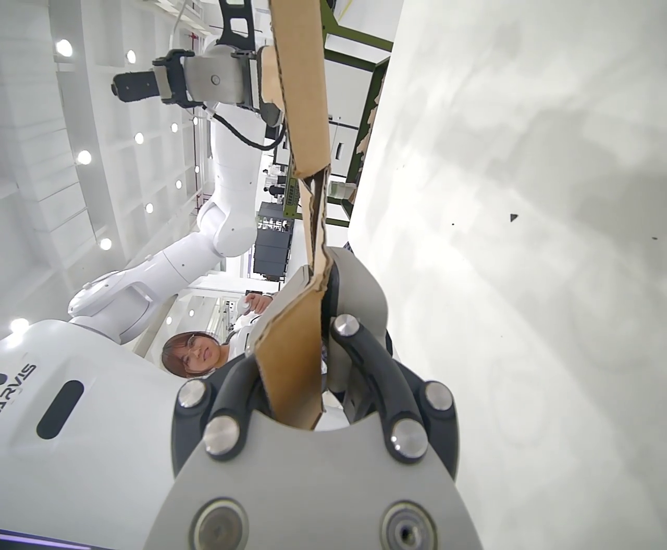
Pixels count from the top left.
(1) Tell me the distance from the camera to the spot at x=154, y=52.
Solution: Looks like 4381 mm.
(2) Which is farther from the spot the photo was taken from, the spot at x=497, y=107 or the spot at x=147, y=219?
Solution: The spot at x=147, y=219 is the more distant one.
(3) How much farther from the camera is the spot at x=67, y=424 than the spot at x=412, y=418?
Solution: Looks like 195 mm.
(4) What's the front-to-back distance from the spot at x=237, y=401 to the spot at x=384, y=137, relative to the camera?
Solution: Close to 456 mm.
